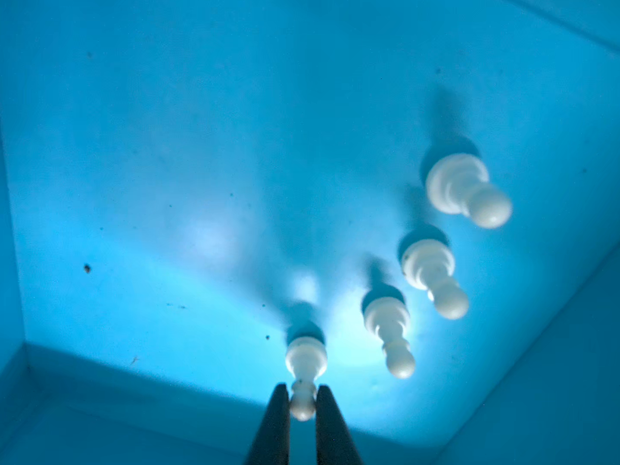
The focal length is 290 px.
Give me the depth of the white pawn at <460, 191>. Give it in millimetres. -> It's about 73 mm away.
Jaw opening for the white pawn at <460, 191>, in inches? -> It's about 0.9 in across.
